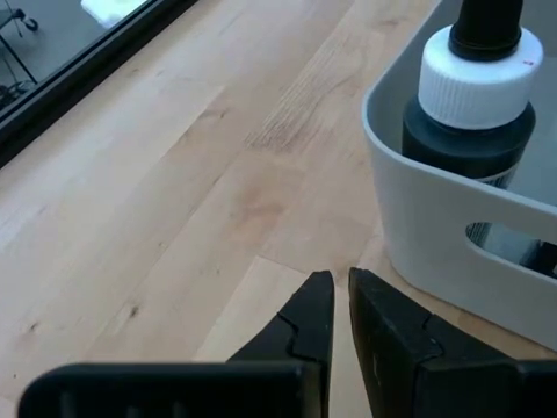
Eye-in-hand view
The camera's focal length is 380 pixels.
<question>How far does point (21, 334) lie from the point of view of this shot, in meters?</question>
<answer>0.185 m.</answer>
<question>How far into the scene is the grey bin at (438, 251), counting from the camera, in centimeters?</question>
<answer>11.7 cm.</answer>
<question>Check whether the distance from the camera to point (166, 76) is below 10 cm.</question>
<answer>No.</answer>
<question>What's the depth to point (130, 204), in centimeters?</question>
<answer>22.4 cm.</answer>
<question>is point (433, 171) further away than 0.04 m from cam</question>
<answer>Yes.</answer>
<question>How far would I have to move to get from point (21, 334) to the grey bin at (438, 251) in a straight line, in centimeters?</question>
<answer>19.2 cm.</answer>
